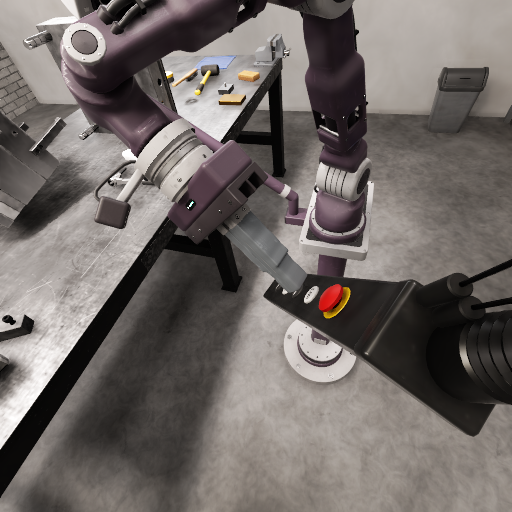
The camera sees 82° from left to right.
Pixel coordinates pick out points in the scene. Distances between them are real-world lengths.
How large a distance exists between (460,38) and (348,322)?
327.5 centimetres

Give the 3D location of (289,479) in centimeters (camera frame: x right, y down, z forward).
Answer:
(13.4, 89.6, 117.0)

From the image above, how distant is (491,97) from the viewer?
2648 millimetres

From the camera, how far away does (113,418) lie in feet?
4.549

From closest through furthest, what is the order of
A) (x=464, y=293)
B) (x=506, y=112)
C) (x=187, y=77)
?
(x=464, y=293) < (x=187, y=77) < (x=506, y=112)

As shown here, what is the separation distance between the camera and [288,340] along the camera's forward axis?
58.96 inches

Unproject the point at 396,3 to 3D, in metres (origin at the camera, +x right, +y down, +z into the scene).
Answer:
(1.142, -2.052, 2.371)

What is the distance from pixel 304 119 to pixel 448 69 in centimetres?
128.4

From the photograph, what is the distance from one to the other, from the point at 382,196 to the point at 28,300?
2184 mm

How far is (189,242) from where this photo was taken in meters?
1.600

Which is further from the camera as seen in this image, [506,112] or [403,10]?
[506,112]

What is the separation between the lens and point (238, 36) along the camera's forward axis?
9.449 ft

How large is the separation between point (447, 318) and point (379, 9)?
320.0cm

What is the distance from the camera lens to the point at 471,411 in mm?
191

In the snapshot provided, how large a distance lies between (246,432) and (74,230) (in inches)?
42.51

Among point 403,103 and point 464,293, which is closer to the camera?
point 464,293

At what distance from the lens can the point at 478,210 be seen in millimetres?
2004

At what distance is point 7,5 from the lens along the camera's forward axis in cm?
333.1

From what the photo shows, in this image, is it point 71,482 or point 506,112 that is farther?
point 506,112

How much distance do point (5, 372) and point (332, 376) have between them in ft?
3.907

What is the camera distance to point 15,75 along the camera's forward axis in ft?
12.877

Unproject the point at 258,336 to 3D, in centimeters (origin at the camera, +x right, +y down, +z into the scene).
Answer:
(1.4, 43.5, 157.8)

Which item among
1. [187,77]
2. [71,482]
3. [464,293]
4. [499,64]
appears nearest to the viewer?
[464,293]
